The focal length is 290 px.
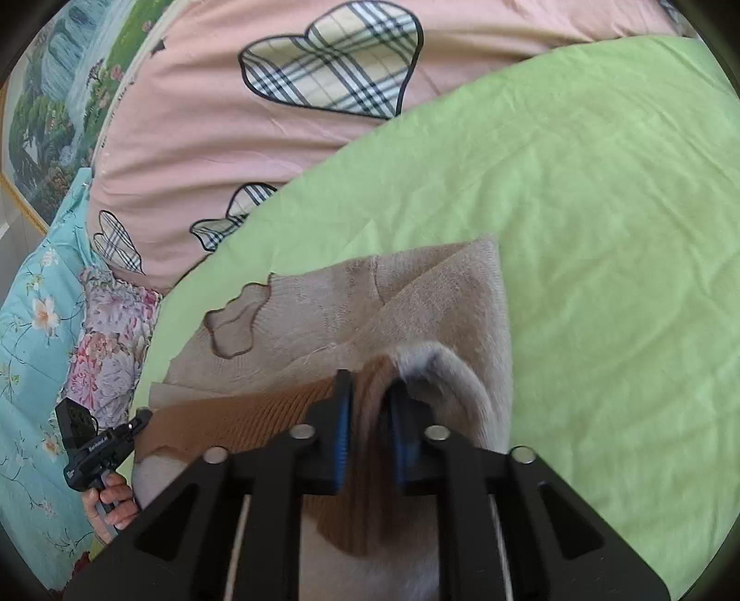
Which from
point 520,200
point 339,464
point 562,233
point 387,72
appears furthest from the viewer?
point 387,72

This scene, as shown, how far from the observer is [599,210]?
121 mm

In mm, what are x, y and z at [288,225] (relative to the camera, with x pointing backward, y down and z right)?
(-325, -97, -95)

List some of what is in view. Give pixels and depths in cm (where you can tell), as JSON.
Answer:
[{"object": "turquoise floral cover", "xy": [28, 324]}, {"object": "green sheet", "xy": [601, 231], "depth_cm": 11.6}]

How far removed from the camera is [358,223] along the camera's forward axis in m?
0.255

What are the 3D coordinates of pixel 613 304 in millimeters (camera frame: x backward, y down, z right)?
(-99, -1, 118)

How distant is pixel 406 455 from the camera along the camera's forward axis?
0.075m

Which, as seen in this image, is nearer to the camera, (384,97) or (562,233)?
(562,233)

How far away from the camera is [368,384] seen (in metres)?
0.109

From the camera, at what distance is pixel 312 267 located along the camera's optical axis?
26.7 cm

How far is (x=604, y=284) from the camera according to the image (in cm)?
10.7

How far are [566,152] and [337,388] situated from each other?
21.3 cm

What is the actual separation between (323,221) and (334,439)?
246 millimetres

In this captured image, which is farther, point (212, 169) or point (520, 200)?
point (212, 169)

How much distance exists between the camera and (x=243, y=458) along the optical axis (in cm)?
7.2

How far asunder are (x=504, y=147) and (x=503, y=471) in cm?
22.2

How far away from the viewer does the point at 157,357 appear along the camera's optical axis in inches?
17.90
